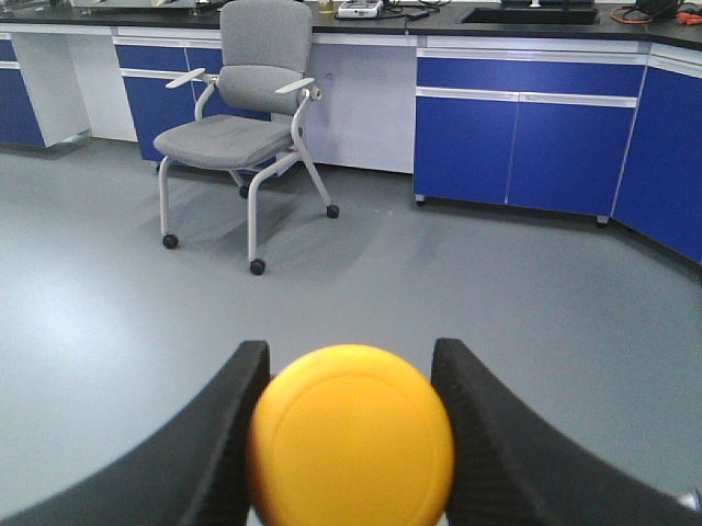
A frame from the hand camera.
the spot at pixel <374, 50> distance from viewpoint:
8.2 ft
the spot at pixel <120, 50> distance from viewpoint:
8.4 ft
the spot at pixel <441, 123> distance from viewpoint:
7.2 ft
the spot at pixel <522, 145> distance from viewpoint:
7.0 ft
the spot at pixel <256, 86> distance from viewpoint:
7.3 ft
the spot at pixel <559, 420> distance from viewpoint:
4.5 ft
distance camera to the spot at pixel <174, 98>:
8.5 ft
